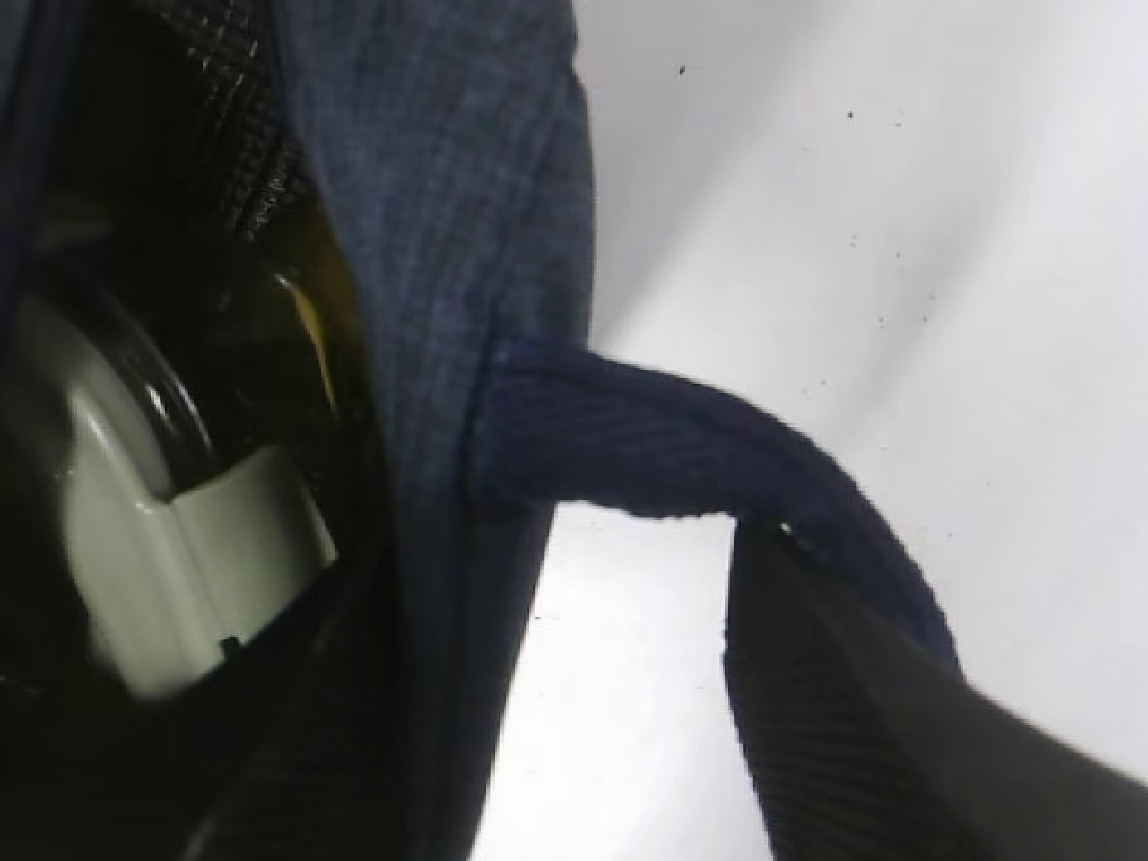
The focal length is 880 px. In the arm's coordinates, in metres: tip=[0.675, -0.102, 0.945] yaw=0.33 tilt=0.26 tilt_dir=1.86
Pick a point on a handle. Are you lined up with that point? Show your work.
Handle: at (718, 449)
Where the gripper would land: (554, 401)
Error right in the picture ≈ 0.016 m
Error up in the picture ≈ 0.023 m, after correcting for the viewing angle (in raw pixels, the point is below the landing spot)
Picture right, in the arm's axes = (cos(yaw), sin(yaw)) = (cos(0.33), sin(0.33)) = (0.946, 0.324)
Picture up, in the arm's axes = (-sin(yaw), cos(yaw)) = (-0.324, 0.946)
Move = error right × picture right + error up × picture up = 0.016 × (0.946, 0.324) + 0.023 × (-0.324, 0.946) = (0.008, 0.027) m
New position = tip + move = (0.675, -0.102) + (0.008, 0.027) = (0.683, -0.075) m
Distance to move = √(0.008² + 0.027²) = 0.028 m
Lined up (within 0.02 m)? 0.028 ≥ 0.02, so no
